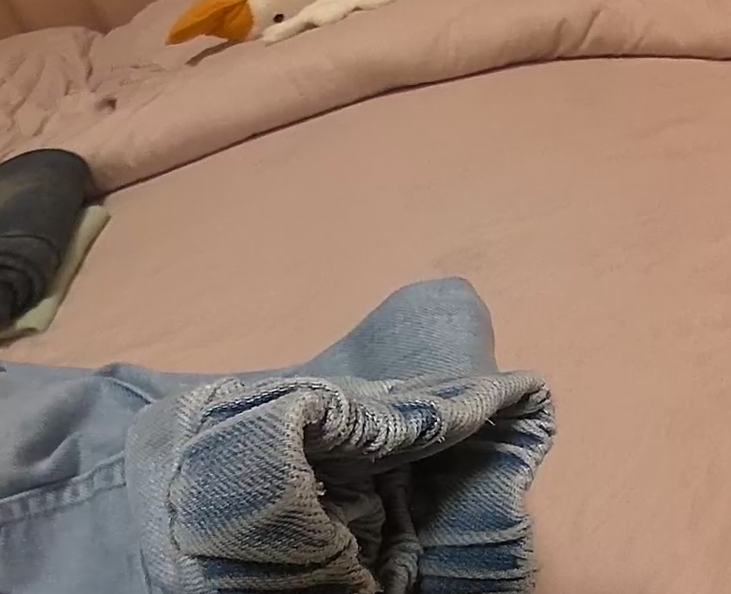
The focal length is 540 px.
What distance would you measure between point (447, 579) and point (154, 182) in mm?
610

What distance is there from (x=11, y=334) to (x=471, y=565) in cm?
51.9

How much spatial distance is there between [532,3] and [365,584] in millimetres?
595

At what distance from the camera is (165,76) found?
71.5 cm

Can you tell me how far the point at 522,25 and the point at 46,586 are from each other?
591 mm

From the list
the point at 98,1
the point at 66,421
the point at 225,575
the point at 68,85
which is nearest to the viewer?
the point at 225,575

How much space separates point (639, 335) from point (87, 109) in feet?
2.548

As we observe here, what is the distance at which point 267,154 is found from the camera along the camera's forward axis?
1.764 ft

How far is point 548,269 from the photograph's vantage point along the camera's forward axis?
302 mm

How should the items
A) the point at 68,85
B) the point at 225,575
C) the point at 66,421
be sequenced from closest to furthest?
the point at 225,575
the point at 66,421
the point at 68,85

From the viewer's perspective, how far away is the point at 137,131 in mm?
575

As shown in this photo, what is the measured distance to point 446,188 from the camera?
1.289ft

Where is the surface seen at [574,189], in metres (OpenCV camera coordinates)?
(0.142, -0.080, 0.352)

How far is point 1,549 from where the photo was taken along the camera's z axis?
0.128 meters

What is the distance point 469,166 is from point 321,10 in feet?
1.189

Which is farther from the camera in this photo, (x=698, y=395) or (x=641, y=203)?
(x=641, y=203)

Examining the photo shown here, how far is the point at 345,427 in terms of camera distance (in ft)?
0.243

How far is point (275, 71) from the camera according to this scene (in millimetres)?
553

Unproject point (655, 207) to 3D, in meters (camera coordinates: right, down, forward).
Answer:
(0.187, -0.069, 0.318)

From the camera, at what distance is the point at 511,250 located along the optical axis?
12.72 inches

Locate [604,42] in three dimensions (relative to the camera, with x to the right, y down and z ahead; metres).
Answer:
(0.248, -0.285, 0.495)

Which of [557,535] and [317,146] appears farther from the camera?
[317,146]

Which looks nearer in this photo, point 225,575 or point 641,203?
point 225,575
